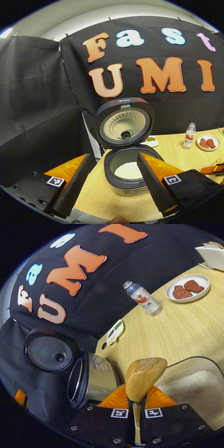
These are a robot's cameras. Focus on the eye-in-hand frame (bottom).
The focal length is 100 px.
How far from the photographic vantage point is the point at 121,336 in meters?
0.549

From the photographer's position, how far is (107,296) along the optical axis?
59.8 centimetres

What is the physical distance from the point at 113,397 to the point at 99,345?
723 mm

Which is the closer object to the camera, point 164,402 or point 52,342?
point 164,402

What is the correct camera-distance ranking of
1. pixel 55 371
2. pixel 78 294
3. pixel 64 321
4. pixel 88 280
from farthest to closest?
pixel 64 321 → pixel 78 294 → pixel 88 280 → pixel 55 371

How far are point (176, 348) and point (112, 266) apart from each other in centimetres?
56.5

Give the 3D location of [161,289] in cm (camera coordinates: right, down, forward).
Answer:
(26.4, -30.4, 45.9)

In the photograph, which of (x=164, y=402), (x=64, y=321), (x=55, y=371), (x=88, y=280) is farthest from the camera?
(x=64, y=321)

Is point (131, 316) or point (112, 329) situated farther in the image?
point (112, 329)

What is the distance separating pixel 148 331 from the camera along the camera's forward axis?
37.5cm

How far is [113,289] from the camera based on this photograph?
0.559 meters

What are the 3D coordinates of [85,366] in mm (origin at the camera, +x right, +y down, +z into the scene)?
(-77, 93, 257)

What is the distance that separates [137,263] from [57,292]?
548 millimetres

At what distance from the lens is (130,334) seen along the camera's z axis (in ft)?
1.570

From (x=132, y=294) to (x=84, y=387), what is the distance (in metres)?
0.360

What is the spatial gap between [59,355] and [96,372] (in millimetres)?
216

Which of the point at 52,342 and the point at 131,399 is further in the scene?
the point at 52,342

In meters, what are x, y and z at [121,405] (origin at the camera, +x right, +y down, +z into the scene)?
(0.005, 0.076, 0.075)

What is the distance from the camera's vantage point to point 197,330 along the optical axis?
190mm

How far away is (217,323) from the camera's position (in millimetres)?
138

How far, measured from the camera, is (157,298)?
1.455 feet

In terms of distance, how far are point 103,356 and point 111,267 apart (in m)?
0.607

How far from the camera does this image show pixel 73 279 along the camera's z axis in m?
0.501
